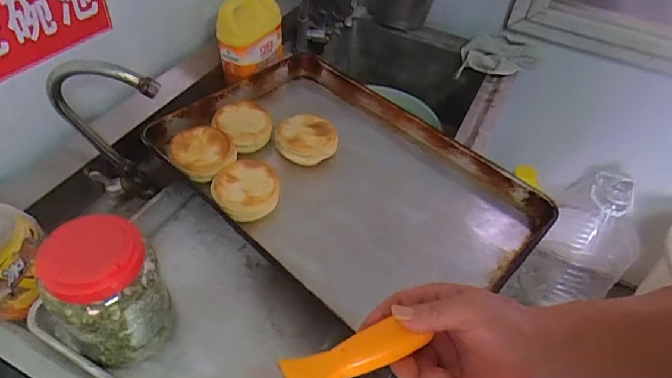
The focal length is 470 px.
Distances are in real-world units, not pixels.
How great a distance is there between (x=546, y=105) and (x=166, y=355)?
1223 millimetres

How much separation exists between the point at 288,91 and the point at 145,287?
1.955 ft

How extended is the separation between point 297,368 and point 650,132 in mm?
1583

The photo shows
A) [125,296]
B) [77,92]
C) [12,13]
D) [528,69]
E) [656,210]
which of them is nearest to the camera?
[125,296]

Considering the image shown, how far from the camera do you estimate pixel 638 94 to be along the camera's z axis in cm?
141.4

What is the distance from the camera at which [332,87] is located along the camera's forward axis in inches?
40.48

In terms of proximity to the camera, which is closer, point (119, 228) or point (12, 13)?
point (119, 228)

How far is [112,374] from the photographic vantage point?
62.5 cm

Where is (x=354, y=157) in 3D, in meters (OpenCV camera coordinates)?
(0.036, -0.061, 0.916)

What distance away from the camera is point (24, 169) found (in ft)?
2.420

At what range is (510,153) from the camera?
149.7 centimetres

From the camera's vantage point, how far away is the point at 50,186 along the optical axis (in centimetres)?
76.9

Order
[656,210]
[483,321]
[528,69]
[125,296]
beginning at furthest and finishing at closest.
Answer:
[656,210], [528,69], [125,296], [483,321]

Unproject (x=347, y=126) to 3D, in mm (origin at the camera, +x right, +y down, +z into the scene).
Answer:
(24, -135, 1004)

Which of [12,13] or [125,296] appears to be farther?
[12,13]

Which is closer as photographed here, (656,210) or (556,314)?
(556,314)

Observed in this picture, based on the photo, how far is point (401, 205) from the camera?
83.7cm

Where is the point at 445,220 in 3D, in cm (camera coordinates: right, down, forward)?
(19.2, 5.6, 82.2)

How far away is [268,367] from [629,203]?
1447 mm

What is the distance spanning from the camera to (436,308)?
15.01 inches

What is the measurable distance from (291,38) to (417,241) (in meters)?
0.660

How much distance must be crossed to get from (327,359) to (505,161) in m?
1.294

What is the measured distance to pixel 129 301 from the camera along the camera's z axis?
21.85 inches
